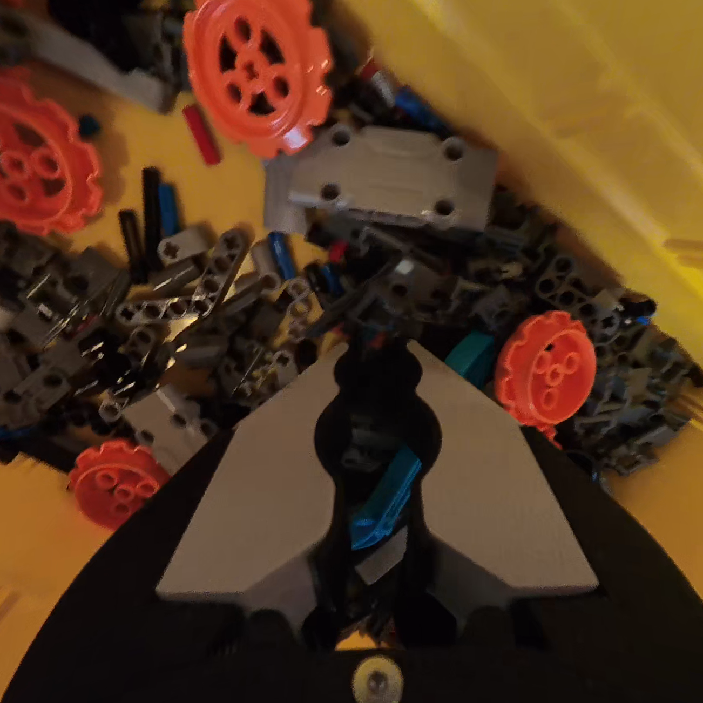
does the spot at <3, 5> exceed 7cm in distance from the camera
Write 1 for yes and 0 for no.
1
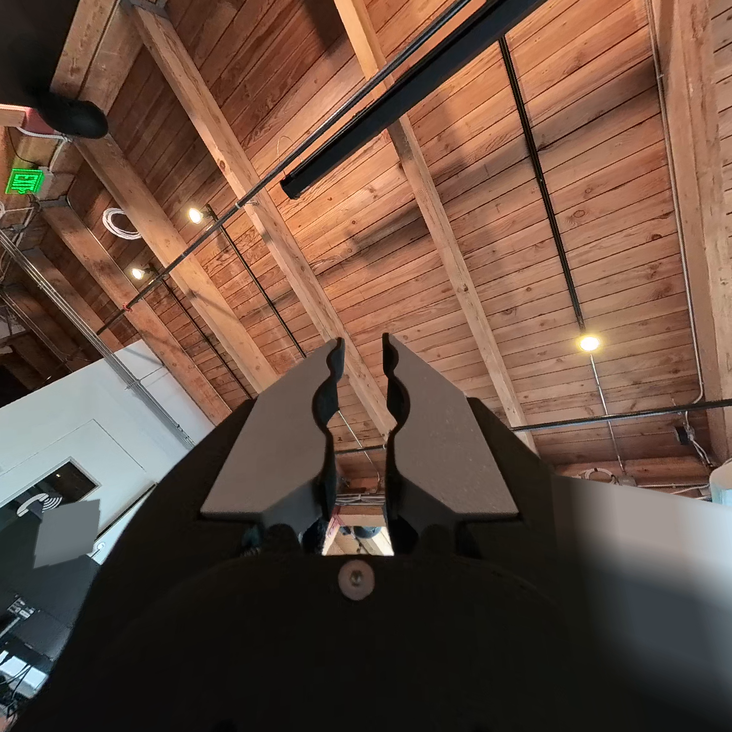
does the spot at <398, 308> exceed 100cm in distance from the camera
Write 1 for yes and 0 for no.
1
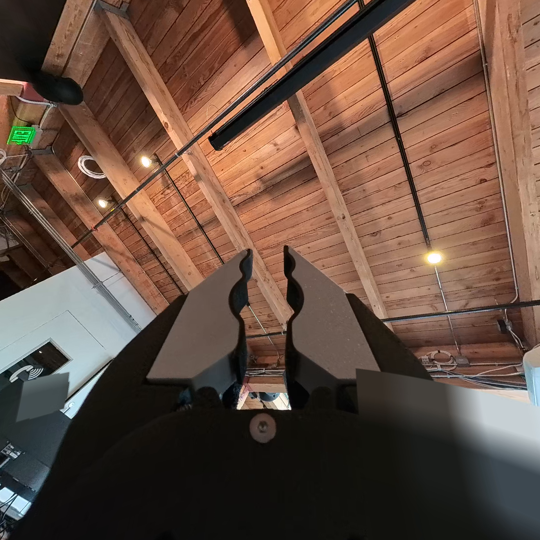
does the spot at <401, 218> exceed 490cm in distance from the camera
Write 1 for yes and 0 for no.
0
